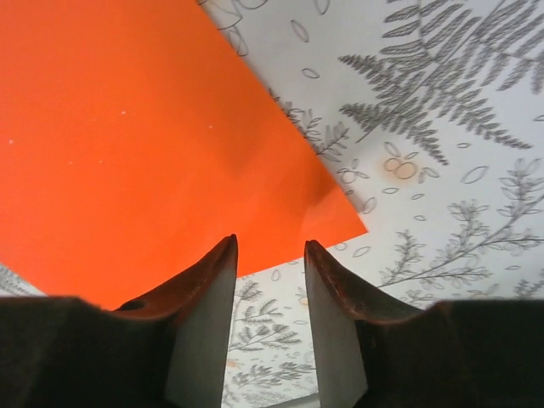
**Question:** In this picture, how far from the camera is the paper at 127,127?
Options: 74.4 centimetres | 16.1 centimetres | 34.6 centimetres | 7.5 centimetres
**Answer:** 16.1 centimetres

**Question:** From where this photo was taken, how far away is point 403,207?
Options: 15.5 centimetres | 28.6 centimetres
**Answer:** 15.5 centimetres

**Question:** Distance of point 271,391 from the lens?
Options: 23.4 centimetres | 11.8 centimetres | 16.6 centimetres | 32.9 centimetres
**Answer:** 32.9 centimetres

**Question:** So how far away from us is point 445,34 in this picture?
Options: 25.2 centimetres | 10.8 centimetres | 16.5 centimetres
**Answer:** 10.8 centimetres

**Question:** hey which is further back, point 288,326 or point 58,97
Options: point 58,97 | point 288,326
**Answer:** point 288,326

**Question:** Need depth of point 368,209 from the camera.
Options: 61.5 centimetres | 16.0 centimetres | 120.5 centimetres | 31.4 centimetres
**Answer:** 16.0 centimetres

